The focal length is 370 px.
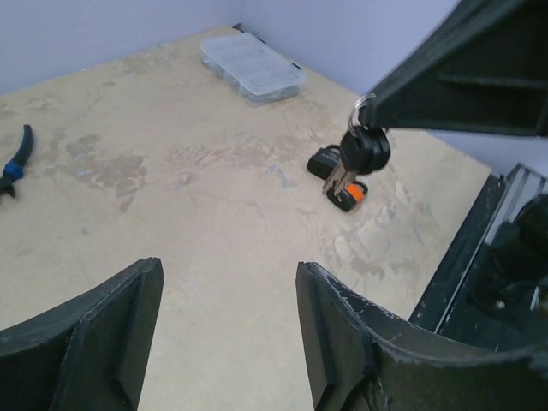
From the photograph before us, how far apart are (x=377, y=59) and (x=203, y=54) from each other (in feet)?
1.22

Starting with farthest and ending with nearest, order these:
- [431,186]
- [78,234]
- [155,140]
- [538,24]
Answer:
1. [431,186]
2. [155,140]
3. [78,234]
4. [538,24]

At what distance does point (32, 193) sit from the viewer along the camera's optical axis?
46.6 cm

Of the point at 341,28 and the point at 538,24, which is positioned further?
the point at 341,28

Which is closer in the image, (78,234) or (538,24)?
(538,24)

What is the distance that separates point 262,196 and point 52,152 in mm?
319

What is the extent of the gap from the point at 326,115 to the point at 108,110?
0.41 m

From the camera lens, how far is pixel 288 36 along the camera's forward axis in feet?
3.01

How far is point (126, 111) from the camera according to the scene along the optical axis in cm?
62.2

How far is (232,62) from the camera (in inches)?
29.12

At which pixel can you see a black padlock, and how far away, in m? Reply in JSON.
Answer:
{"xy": [324, 161], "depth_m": 0.598}

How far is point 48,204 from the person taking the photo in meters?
0.46

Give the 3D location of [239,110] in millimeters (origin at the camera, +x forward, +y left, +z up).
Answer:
(695, 67, 180)

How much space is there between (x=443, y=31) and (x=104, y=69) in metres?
0.68

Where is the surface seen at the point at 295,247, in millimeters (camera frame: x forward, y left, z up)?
(506, -29, -57)

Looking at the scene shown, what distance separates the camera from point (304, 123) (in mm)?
708

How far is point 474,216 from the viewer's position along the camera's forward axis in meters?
0.64

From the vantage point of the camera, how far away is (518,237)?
489 millimetres
